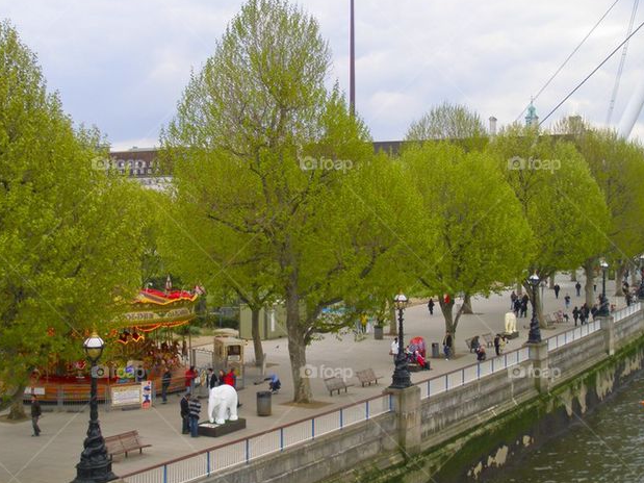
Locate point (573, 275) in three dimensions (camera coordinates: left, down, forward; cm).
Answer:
(-1930, 259, 6500)

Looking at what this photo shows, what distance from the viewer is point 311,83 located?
25.4m

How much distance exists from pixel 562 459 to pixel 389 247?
915 centimetres

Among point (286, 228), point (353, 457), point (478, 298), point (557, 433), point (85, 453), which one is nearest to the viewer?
point (85, 453)

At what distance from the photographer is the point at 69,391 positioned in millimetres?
25652

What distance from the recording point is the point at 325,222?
25.1m

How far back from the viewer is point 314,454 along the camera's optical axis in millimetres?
19096

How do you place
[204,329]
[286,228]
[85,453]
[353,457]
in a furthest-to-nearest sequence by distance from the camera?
[204,329] > [286,228] > [353,457] > [85,453]

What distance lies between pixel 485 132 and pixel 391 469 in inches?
1411

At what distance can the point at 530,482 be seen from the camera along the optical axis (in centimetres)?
2565

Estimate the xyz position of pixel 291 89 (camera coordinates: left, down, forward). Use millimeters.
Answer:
(900, -4543, 24995)

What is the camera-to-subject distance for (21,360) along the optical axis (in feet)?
54.6

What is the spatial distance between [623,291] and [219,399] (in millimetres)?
47774

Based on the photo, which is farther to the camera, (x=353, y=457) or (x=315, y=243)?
(x=315, y=243)

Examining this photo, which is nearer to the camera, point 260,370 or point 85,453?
point 85,453

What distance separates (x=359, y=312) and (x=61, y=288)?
13270 mm

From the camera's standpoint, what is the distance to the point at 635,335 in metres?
45.8

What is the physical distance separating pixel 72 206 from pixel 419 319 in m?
36.1

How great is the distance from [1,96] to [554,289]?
58.8 meters

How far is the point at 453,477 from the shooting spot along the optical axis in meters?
24.0

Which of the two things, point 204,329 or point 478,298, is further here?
point 478,298

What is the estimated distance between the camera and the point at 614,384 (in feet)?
128

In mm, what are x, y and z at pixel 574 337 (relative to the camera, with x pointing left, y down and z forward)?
(-10996, 4182, 36916)
